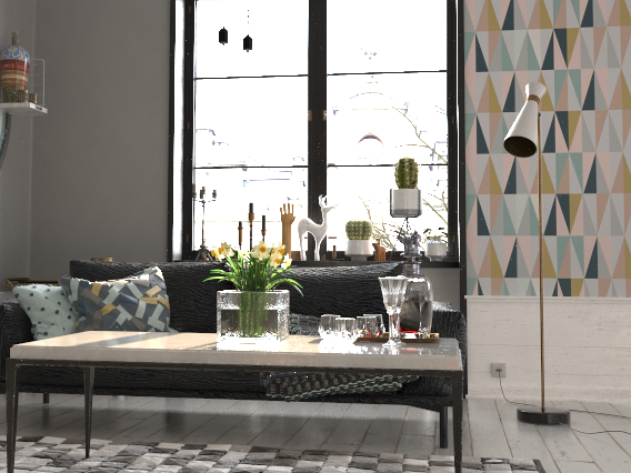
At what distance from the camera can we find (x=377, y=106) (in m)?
37.1

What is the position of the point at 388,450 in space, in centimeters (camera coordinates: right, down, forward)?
(30, 90, 421)

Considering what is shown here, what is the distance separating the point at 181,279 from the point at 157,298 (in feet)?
0.68

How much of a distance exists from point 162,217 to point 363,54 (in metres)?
31.9

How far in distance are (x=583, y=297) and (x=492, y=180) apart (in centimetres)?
84

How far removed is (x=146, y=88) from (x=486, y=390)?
2.79m

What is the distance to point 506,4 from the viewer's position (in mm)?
5909

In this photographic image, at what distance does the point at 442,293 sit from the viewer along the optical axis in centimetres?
619

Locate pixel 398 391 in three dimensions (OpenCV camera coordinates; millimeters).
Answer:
(363, 684, 4425)

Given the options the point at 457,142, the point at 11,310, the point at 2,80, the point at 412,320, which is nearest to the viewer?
the point at 412,320

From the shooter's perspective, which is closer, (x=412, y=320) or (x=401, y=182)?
(x=412, y=320)

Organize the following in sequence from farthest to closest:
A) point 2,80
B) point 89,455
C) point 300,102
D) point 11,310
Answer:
1. point 300,102
2. point 2,80
3. point 11,310
4. point 89,455

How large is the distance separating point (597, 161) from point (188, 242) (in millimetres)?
2556

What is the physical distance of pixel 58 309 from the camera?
468cm

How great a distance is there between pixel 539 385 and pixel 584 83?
178 cm

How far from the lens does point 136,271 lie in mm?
5068

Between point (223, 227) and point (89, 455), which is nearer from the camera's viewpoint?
point (89, 455)

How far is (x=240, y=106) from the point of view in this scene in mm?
37771

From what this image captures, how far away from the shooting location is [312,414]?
16.8 feet

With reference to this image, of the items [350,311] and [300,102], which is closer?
[350,311]

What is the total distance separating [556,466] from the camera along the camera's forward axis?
3920mm

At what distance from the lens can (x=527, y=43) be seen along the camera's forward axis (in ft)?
19.3

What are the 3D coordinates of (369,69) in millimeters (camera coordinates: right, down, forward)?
(2032, -6334, 37128)
